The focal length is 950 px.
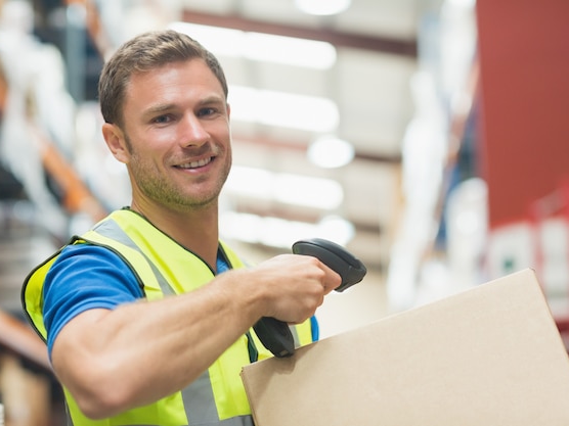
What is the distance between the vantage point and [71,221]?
6.60 metres

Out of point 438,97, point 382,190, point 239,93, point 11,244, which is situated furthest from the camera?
point 382,190

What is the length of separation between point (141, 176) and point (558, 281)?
176 inches

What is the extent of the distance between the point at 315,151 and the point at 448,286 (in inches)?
258

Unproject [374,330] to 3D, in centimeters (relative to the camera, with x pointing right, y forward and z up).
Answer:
(13, 137, -17)

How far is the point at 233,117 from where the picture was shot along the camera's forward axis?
15.3 meters

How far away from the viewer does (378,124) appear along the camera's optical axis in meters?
14.6

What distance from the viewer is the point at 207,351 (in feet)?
4.21

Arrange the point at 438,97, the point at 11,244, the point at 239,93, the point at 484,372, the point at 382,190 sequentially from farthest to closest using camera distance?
the point at 382,190 > the point at 239,93 > the point at 438,97 > the point at 11,244 > the point at 484,372

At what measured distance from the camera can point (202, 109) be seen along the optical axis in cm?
169

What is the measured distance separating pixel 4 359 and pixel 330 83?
28.0 ft

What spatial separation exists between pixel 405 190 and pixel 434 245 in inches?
66.8

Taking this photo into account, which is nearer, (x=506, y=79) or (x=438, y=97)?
(x=506, y=79)

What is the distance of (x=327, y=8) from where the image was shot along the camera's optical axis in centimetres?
1130

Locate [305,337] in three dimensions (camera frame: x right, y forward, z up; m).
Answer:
(0.04, 1.81, -0.24)

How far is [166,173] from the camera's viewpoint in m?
1.65

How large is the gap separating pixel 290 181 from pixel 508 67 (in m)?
11.2

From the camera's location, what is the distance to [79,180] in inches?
257

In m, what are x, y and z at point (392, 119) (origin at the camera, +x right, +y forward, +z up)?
(1.61, 14.22, 1.40)

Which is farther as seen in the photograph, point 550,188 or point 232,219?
point 232,219

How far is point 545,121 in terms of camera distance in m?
6.54

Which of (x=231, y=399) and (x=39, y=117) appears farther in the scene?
(x=39, y=117)

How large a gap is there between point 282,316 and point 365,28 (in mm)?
10725
